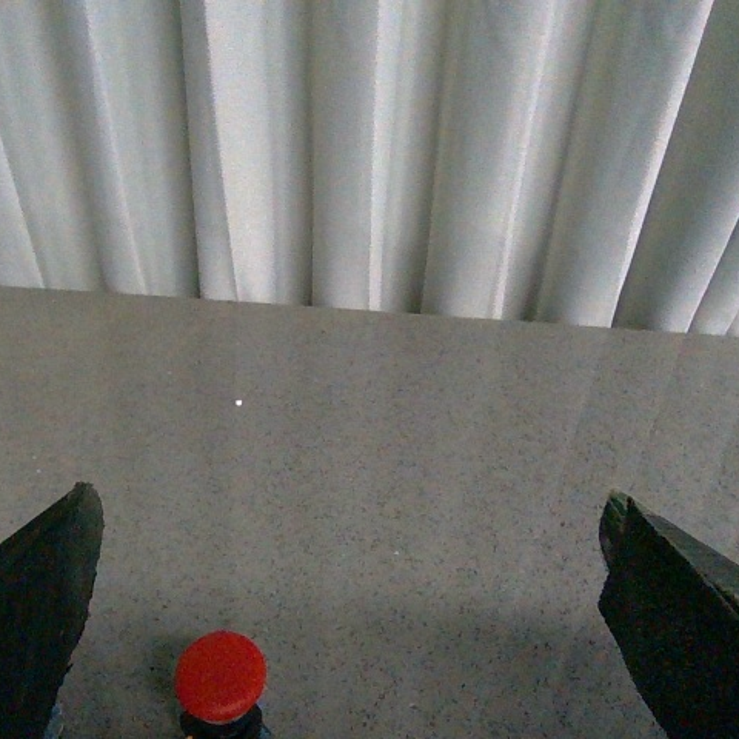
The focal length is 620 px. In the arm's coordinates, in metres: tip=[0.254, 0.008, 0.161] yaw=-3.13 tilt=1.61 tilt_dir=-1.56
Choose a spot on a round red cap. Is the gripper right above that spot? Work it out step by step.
Round red cap: pixel (222, 675)
Spot straight below the gripper: below the picture
Offset right in the picture ≈ -0.033 m
Offset up in the picture ≈ 0.087 m
Picture right, in the arm's axes = (cos(yaw), sin(yaw)) = (cos(-3.13), sin(-3.13)) = (-1.000, -0.012)
Picture up, in the arm's axes = (-sin(yaw), cos(yaw)) = (0.012, -1.000)
Move = offset right × picture right + offset up × picture up = -0.033 × (-1.000, -0.012) + 0.087 × (0.012, -1.000) = (0.034, -0.087) m
Goal = tip + move = (0.254, 0.008) + (0.034, -0.087) = (0.288, -0.079) m
Length of the move = √(0.034² + (-0.087)²) = 0.093 m
Lined up (within 0.02 m)? 0.093 ≥ 0.02, so no
